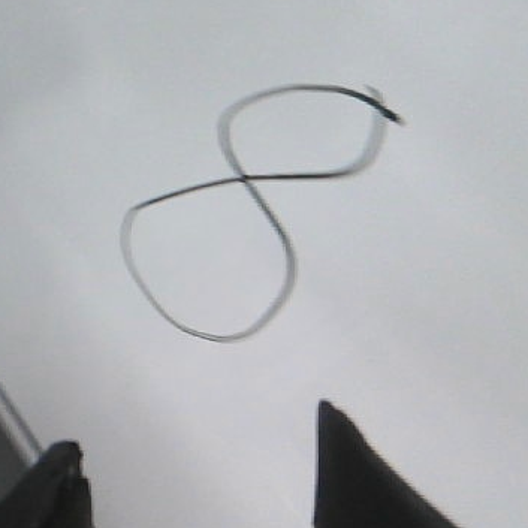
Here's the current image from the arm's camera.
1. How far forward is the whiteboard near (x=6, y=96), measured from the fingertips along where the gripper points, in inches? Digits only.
15.4
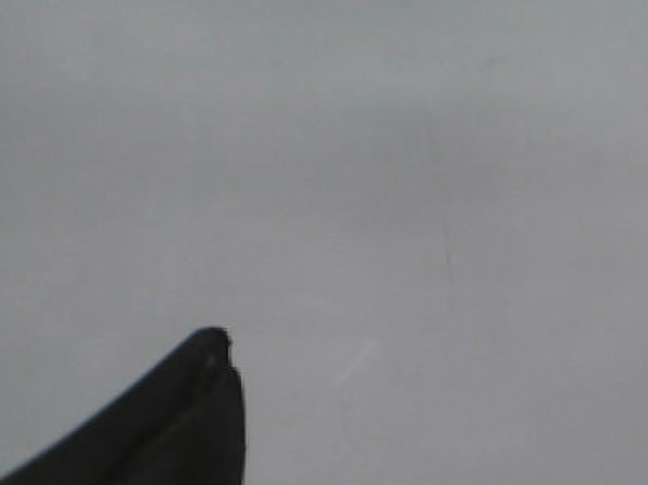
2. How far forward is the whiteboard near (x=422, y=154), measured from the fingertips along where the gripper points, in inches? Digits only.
9.1
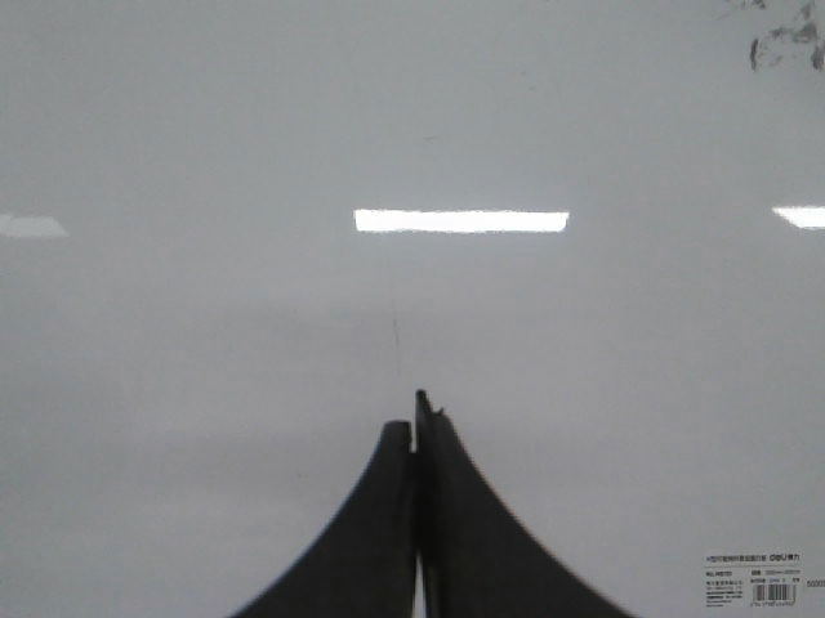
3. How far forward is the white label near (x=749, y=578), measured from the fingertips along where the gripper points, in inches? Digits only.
5.7
